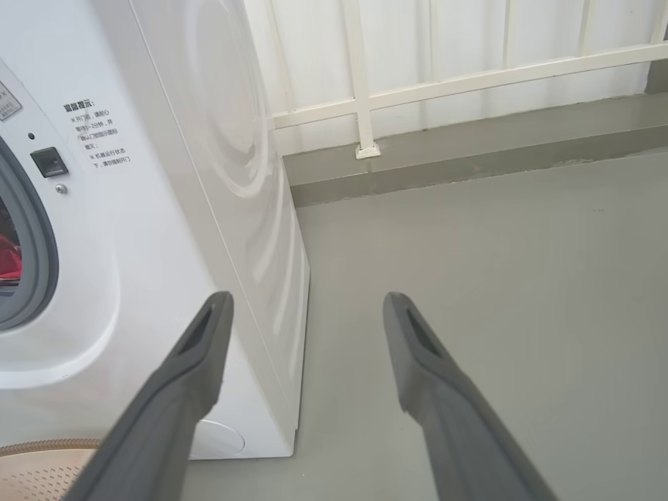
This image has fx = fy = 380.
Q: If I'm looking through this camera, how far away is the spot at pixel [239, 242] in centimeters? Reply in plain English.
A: About 38.2cm from the camera.
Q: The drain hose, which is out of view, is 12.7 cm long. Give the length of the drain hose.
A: 12.7 cm
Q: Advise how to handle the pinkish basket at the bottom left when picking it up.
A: Grip it gently by its rim and lift it slowly, keeping it level so nothing inside spills.
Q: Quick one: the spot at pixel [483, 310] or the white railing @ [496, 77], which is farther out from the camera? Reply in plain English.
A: Farther: the white railing @ [496, 77]
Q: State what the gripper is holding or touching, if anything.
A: Nothing; its jaws are empty.
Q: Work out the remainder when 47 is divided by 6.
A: The remainder is 5, because 6 times 7 is 42 and 47 minus 42 is 5.
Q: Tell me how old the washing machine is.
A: I can't tell the washing machine's age from this photo.
